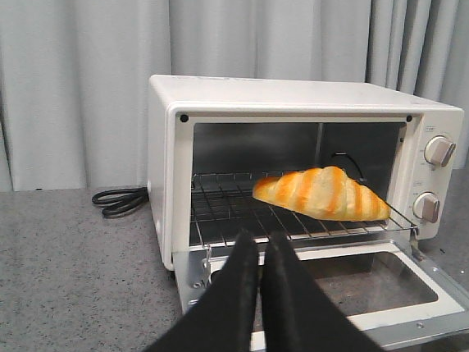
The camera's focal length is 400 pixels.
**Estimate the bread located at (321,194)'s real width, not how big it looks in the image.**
About 2.3 in

